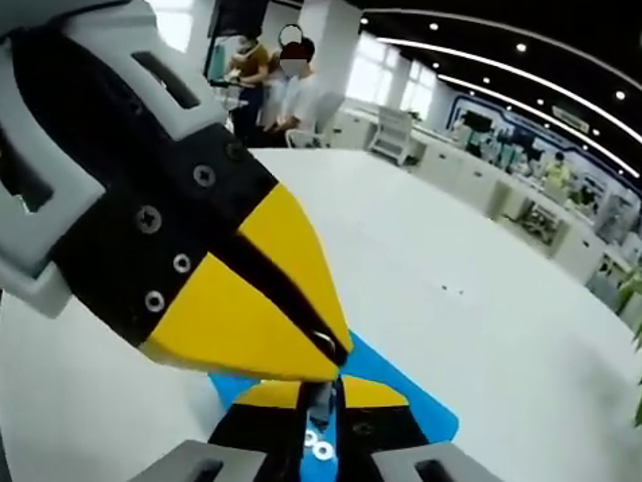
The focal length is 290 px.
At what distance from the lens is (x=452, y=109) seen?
5.146 m

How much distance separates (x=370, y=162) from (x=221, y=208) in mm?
1047

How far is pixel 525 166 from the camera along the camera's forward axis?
3.586 m

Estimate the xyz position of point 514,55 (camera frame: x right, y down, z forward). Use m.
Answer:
(2.794, -2.641, 2.709)

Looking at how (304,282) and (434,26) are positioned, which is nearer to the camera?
(304,282)

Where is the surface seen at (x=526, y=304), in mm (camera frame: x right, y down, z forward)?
(412, 129, 450)

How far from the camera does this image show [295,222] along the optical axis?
0.238 feet

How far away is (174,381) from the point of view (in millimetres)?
206

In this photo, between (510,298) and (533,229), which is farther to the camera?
(533,229)

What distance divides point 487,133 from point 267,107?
3749 mm

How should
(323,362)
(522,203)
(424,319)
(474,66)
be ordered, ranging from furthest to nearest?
(474,66), (522,203), (424,319), (323,362)

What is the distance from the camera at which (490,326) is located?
14.79 inches

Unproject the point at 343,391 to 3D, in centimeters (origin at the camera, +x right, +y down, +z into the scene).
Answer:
(0.8, 5.2, 8.8)

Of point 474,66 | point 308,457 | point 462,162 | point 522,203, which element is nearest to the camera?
point 308,457

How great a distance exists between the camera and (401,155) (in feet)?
8.550

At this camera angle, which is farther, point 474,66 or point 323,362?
point 474,66

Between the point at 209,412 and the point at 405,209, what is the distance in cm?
63.5

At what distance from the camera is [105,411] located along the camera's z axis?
0.154 meters

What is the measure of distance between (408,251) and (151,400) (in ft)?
1.530

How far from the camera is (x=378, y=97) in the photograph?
4798 millimetres

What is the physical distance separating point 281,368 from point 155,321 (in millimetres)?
30

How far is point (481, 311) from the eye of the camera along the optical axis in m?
0.403

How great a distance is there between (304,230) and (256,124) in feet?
7.976
